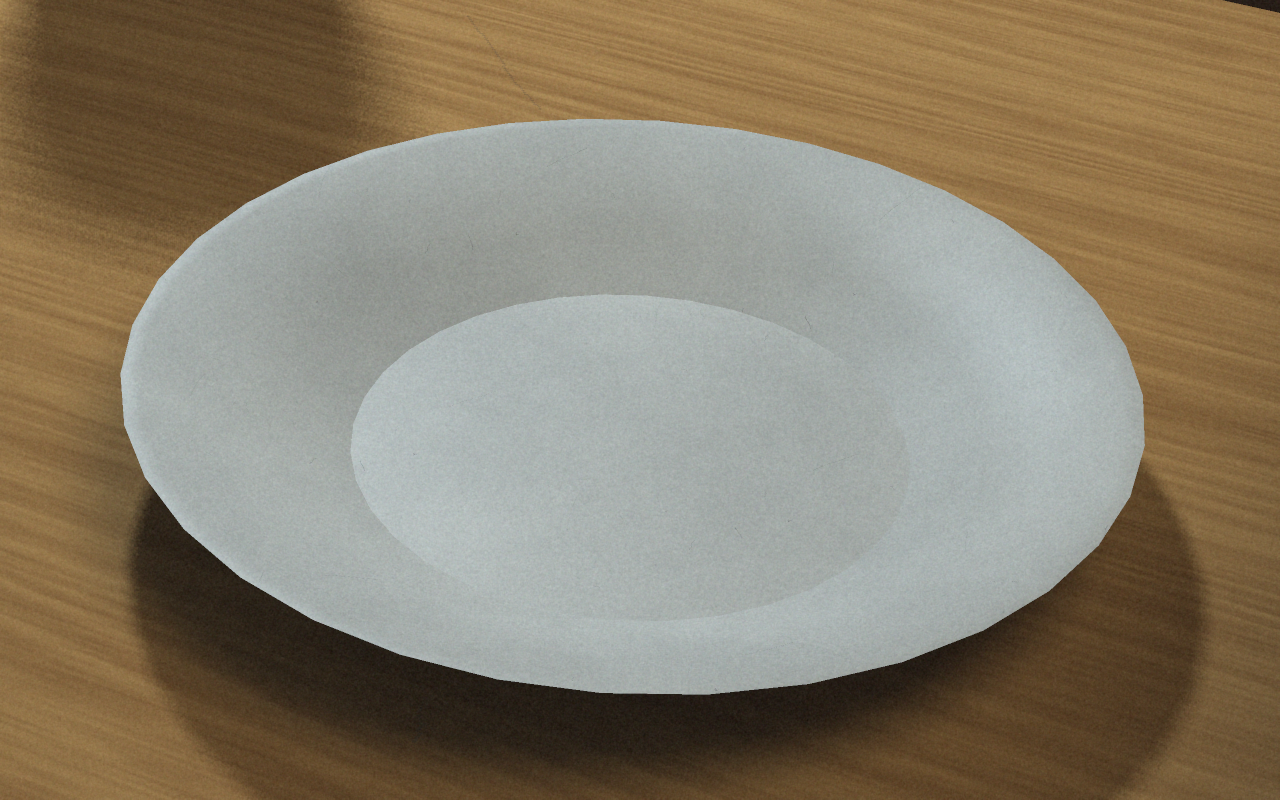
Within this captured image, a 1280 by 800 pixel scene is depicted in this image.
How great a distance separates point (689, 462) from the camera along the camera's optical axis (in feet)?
1.372

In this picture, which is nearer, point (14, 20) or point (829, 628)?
point (829, 628)

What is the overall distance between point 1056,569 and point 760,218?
118 mm

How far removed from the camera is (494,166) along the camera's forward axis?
470 millimetres

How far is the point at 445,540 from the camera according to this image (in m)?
0.398

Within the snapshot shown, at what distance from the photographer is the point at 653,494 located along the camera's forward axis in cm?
41.0

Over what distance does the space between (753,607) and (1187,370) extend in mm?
112

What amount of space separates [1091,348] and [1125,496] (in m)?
0.043

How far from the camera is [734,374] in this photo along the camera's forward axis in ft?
1.445

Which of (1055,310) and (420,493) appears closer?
(420,493)

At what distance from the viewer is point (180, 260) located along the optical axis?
0.431 metres

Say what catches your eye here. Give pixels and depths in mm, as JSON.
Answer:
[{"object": "plate", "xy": [632, 406], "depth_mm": 431}]

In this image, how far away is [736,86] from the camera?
538 millimetres

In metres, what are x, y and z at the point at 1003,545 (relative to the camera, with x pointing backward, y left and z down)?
(-0.386, -0.055, 0.022)

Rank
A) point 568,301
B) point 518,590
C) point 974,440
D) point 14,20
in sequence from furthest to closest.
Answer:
point 14,20, point 568,301, point 974,440, point 518,590

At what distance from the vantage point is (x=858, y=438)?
1.398 feet

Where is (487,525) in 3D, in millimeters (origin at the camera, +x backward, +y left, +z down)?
(-402, 24, 20)

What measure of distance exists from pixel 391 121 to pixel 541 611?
0.543ft
